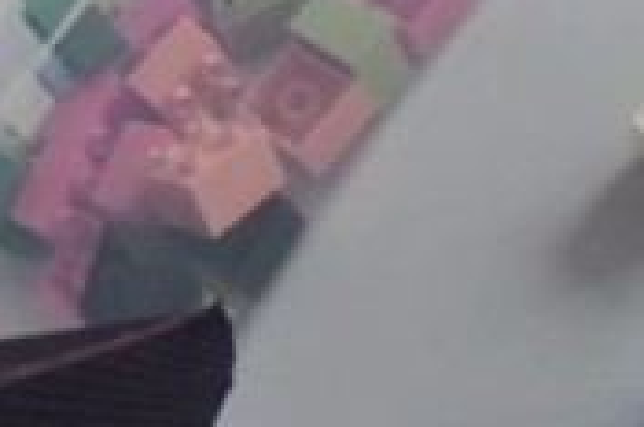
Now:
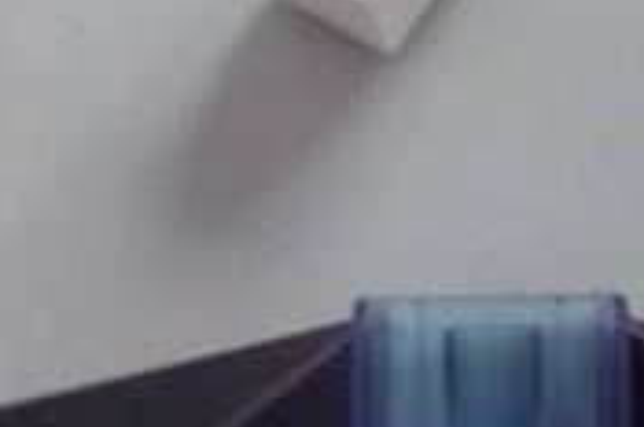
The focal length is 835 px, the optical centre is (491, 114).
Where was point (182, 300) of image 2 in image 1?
[556, 319]
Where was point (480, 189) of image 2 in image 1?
out of view
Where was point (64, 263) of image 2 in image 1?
[480, 281]
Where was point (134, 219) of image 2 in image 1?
[533, 267]
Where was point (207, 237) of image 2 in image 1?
[579, 288]
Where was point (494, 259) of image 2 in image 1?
out of view
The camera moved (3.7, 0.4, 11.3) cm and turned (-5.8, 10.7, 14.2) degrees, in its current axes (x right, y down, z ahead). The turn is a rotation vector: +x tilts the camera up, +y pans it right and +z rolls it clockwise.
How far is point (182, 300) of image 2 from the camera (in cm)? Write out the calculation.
Same point in image 1: (556, 319)
Lens distortion: too large to triangulate
Depth by eye ≈ 13.1 cm
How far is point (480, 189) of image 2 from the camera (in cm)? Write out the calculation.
Same point in image 1: out of view, so can't triangulate
Depth by eye ≈ 13.2 cm
